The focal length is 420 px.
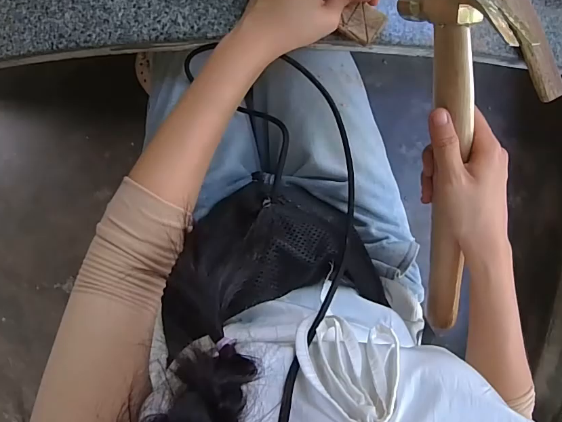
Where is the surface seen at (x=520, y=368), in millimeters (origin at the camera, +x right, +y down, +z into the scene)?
(215, 148, 314)

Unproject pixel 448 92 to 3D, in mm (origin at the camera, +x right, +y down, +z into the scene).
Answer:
(121, -86, 277)

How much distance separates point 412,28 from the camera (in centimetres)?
35.5

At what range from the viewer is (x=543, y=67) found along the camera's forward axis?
353 millimetres

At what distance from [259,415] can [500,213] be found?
23.0 centimetres

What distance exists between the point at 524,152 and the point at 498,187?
3.022ft

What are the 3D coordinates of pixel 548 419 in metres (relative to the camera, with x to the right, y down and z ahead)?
(0.964, 0.793, 1.158)

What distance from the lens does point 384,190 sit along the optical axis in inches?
17.27

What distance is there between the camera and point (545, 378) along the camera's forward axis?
1.197m

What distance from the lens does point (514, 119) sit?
0.995 meters

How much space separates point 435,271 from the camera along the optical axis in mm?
364

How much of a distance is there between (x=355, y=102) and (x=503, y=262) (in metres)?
0.238

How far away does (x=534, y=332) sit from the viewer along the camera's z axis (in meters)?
1.213

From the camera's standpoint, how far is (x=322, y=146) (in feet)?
1.400

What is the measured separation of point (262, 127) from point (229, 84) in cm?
20.9

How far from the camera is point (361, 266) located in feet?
1.189
